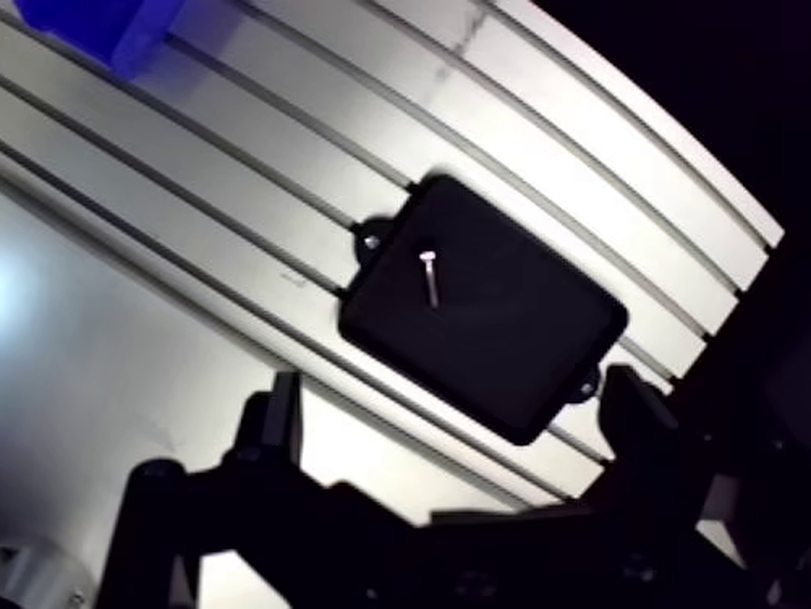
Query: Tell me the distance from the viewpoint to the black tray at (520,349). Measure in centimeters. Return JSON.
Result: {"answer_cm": 49.4}
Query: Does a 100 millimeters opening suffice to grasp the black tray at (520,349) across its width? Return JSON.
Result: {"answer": false}
